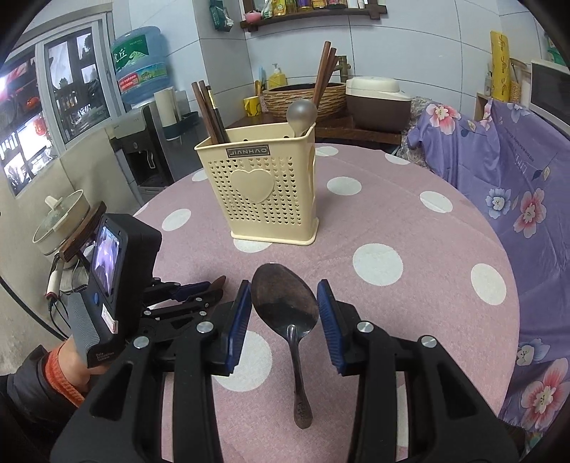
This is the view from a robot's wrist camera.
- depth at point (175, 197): 0.486 metres
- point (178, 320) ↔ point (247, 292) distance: 0.097 metres
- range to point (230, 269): 0.292 metres
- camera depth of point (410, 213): 0.323 metres
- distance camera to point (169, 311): 0.170 metres
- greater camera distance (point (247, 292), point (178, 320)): Point (178, 320)
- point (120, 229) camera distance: 0.122 metres
